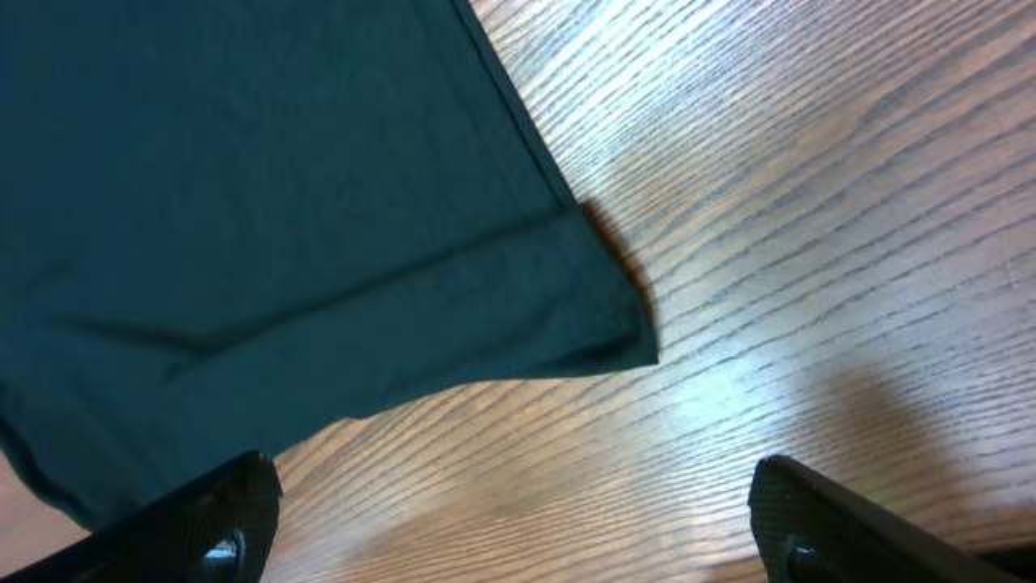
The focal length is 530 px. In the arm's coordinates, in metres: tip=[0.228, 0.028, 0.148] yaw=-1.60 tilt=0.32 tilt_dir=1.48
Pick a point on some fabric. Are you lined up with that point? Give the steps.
Fabric: pixel (300, 243)
Going straight down, the gripper lands at: (629, 232)
Error right in the image ≈ -0.183 m
Error up in the image ≈ -0.025 m
Image right, in the arm's axes = (cos(yaw), sin(yaw)) = (cos(-1.60), sin(-1.60)) = (-0.029, -1.000)
Image up, in the arm's axes = (-sin(yaw), cos(yaw)) = (1.000, -0.029)
Move = error right * image right + error up * image up = -0.183 * (-0.029, -1.000) + (-0.025) * (1.000, -0.029) = (-0.020, 0.184) m
Goal = tip + move = (0.228, 0.028) + (-0.020, 0.184) = (0.208, 0.212) m
Distance to move = sqrt((-0.020)^2 + 0.184^2) = 0.185 m
Lined up (within 0.02 m)? 0.185 >= 0.02, so no
